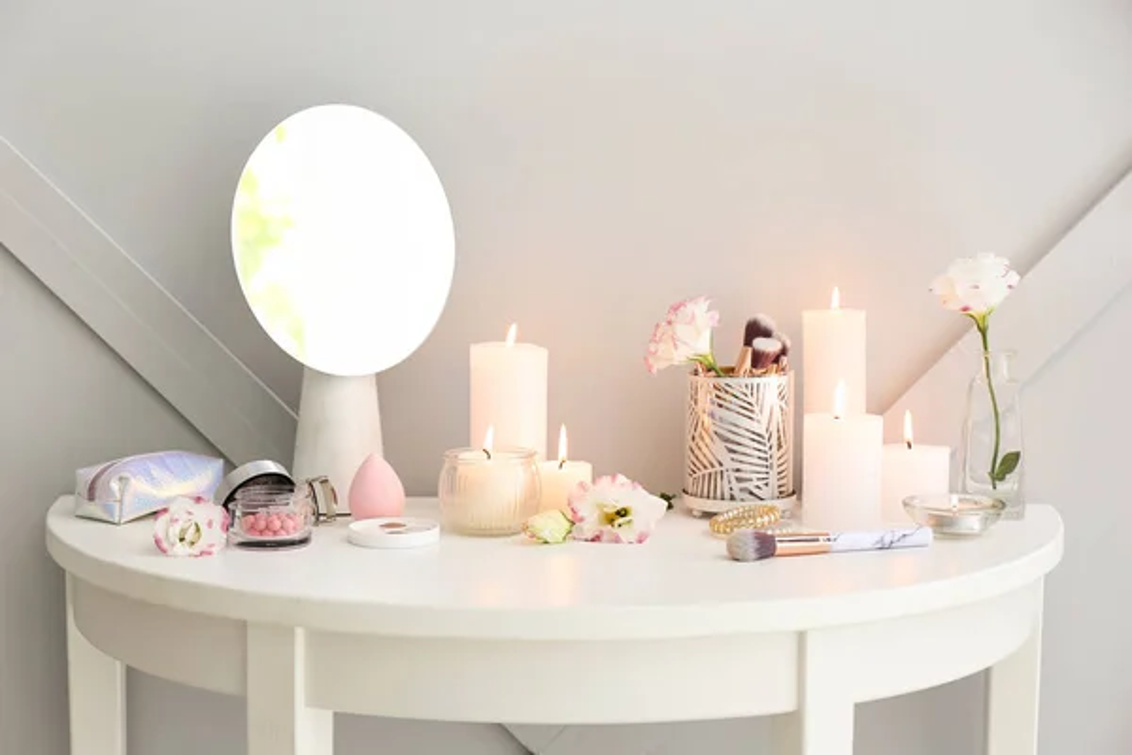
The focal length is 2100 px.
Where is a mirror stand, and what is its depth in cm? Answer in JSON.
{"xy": [336, 429], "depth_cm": 199.0}
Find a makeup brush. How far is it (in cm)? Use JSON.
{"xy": [821, 542], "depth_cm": 178.6}
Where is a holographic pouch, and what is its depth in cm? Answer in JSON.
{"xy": [144, 484], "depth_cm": 189.7}
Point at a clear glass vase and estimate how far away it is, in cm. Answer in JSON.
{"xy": [995, 435], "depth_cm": 196.3}
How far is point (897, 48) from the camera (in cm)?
207.6
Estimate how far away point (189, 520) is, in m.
1.76
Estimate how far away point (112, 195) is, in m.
2.12
